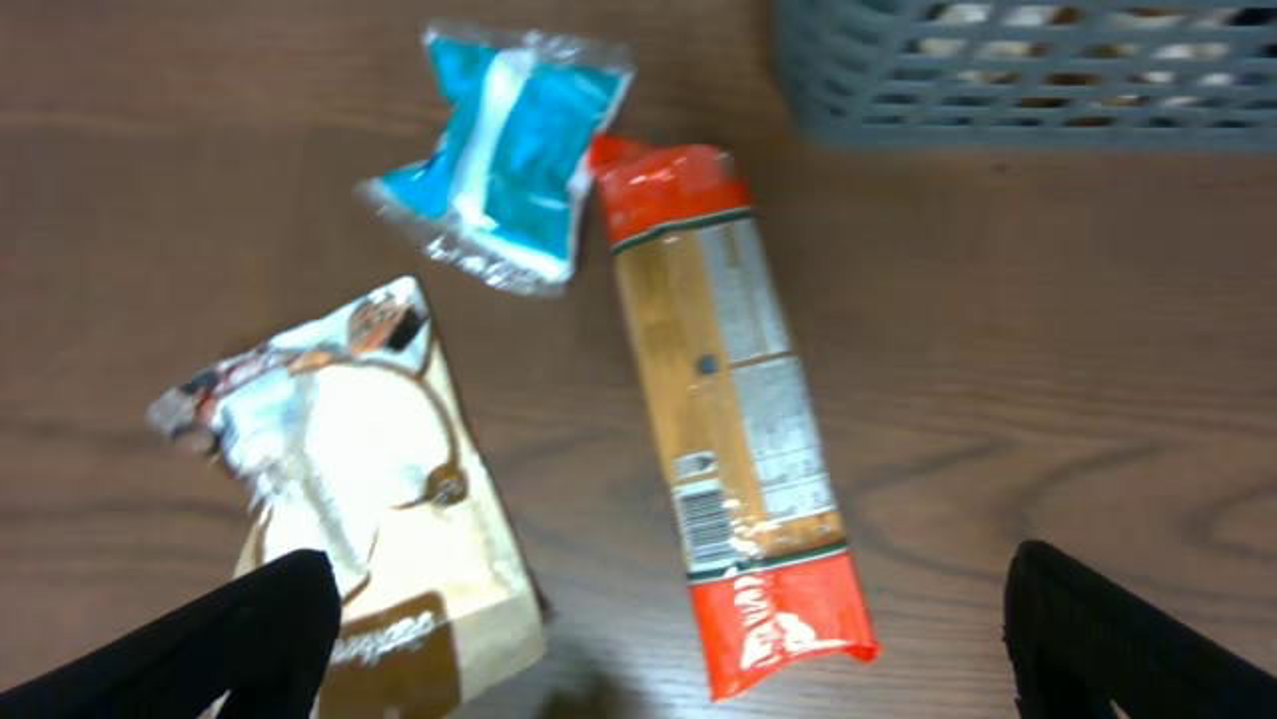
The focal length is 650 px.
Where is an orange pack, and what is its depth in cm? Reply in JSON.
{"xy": [779, 602], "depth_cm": 31.4}
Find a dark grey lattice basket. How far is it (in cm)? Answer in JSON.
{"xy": [910, 72], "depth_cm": 29.4}
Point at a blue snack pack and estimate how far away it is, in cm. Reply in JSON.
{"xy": [489, 198], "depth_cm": 33.0}
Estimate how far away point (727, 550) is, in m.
0.322
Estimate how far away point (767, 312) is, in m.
0.339
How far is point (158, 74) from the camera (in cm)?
41.2
